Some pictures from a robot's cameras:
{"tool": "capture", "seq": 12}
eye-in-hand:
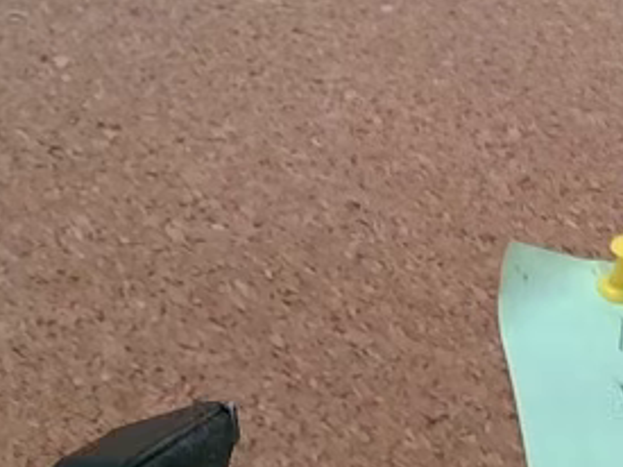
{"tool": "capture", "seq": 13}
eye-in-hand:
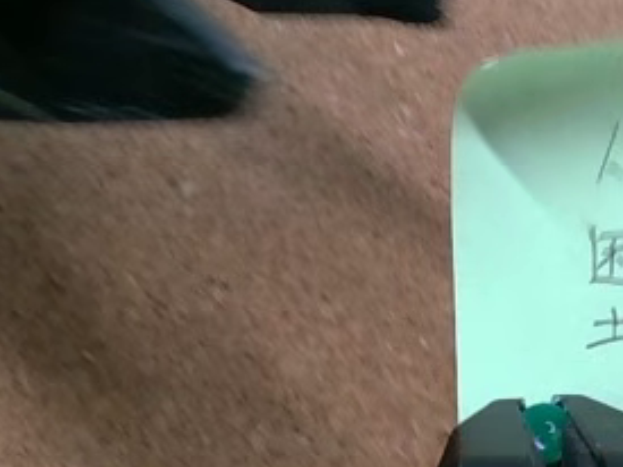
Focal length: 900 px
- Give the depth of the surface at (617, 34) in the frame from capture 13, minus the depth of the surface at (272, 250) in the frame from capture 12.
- 8.6 centimetres
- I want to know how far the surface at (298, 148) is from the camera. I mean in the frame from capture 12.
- ~20.3 centimetres
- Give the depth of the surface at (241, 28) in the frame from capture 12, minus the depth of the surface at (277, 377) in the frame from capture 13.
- 6.2 centimetres
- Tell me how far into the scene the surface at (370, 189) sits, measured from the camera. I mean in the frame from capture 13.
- ~21.4 centimetres
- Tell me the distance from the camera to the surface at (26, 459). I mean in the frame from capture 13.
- ~16.5 centimetres
